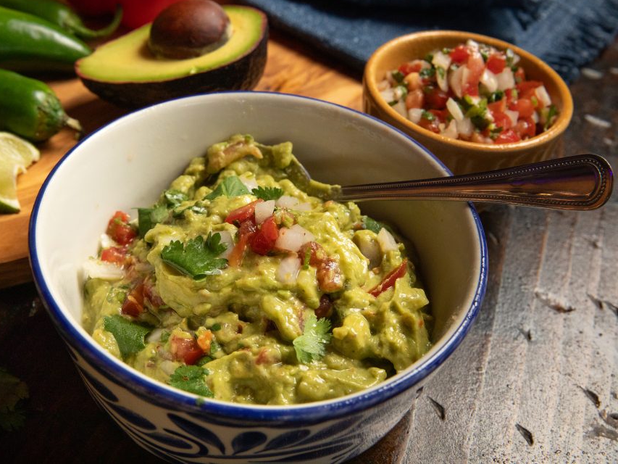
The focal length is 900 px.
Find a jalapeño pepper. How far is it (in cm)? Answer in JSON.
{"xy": [30, 6], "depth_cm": 48.4}
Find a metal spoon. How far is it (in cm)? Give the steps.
Pixel: (493, 185)
Endpoints: (302, 188), (611, 183)
Size in pixels = sqrt((611 - 302)**2 + (188 - 183)**2) = 309 px
Real size ~ 10.1 cm
Distance from the camera = focal length * real size / size in pixels = 900 * 10.1 / 309 = 29.4 cm
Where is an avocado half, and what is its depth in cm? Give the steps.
Pixel: (177, 76)
Endpoints: (82, 83), (266, 48)
Size in pixels = sqrt((266 - 82)**2 + (83 - 48)**2) = 187 px
Real size ~ 8.8 cm
Distance from the camera = focal length * real size / size in pixels = 900 * 8.8 / 187 = 42.4 cm
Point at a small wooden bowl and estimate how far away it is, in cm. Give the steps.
Pixel: (461, 148)
Endpoints: (366, 67), (560, 137)
Size in pixels = sqrt((560 - 366)**2 + (137 - 67)**2) = 206 px
Real size ~ 8.8 cm
Distance from the camera = focal length * real size / size in pixels = 900 * 8.8 / 206 = 38.4 cm
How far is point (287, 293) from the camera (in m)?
0.297
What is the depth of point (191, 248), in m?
0.305
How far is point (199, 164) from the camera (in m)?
0.355
